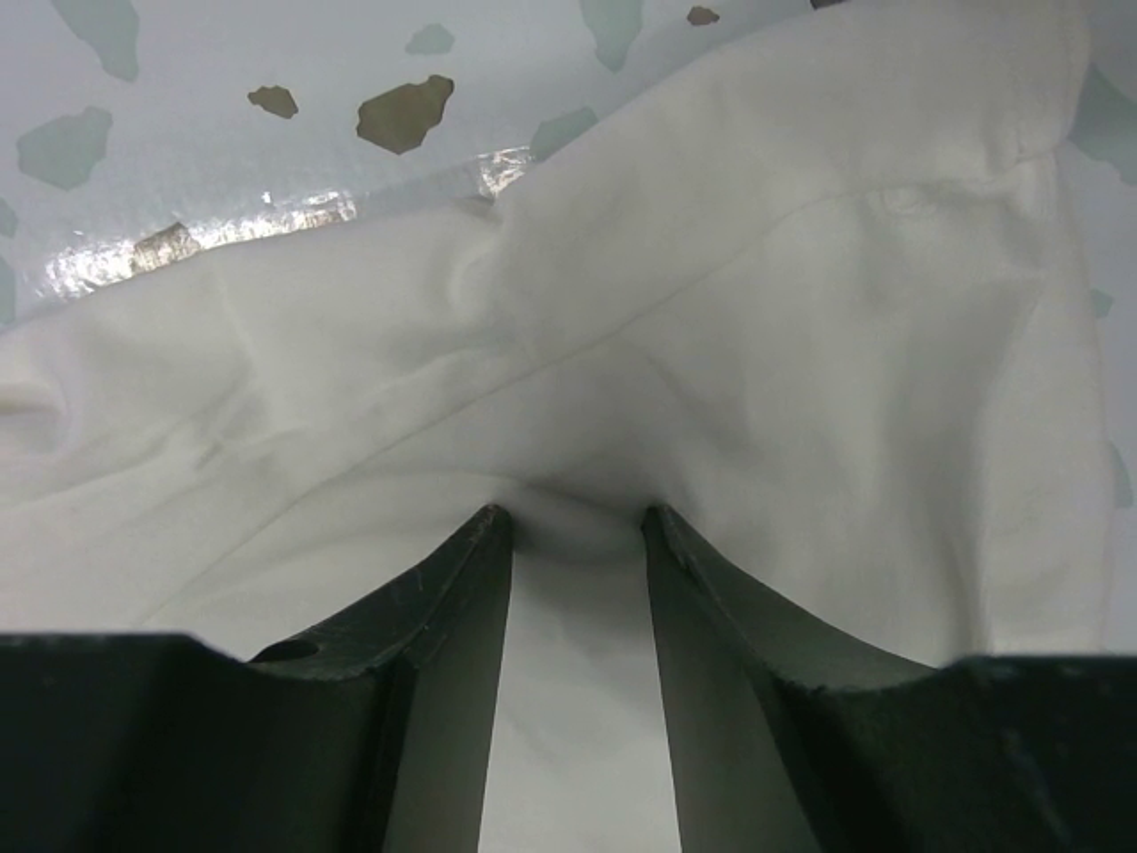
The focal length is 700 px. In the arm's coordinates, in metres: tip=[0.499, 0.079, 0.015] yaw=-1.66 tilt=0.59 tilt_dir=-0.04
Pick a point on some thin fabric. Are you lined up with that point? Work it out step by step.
Thin fabric: pixel (784, 306)
Spot straight below the gripper: (576, 521)
Offset right in the picture ≈ 0.039 m
Offset up in the picture ≈ 0.046 m
Picture right, in the arm's axes = (cos(yaw), sin(yaw)) = (cos(-1.66), sin(-1.66)) = (-0.089, -0.996)
Picture up, in the arm's axes = (-sin(yaw), cos(yaw)) = (0.996, -0.089)
Move = offset right · picture right + offset up · picture up = 0.039 · (-0.089, -0.996) + 0.046 · (0.996, -0.089) = (0.042, -0.043) m
Goal = tip + move = (0.499, 0.079) + (0.042, -0.043) = (0.541, 0.036) m
Distance to move = √(0.042² + (-0.043)²) = 0.060 m
Lined up (within 0.02 m)? 0.060 ≥ 0.02, so no
